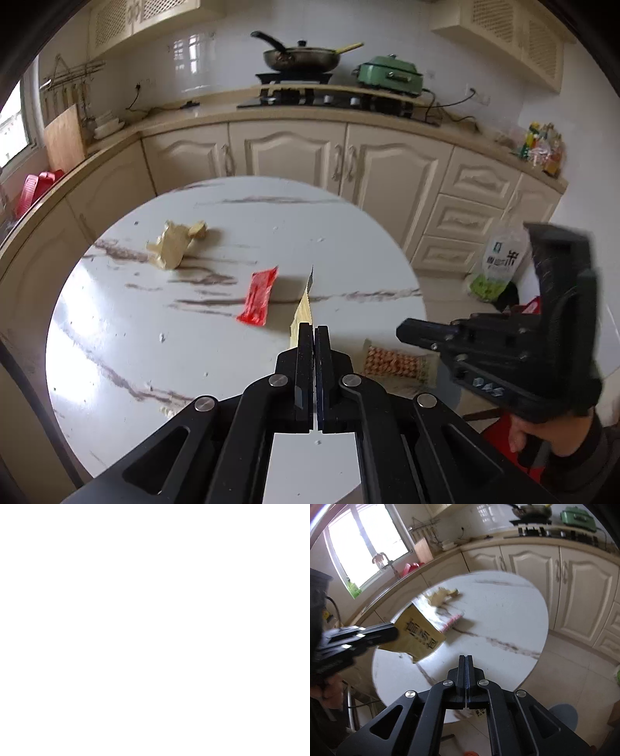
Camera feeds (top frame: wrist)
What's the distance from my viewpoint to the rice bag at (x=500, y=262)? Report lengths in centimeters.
It's 93.6 cm away.
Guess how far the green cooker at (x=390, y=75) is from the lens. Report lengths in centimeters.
Depth: 59.8 cm.
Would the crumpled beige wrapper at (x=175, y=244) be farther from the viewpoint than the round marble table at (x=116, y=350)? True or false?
True
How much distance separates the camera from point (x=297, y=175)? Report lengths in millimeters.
Looks like 864 mm.
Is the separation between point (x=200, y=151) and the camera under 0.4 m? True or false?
False
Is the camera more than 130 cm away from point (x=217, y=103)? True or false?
False
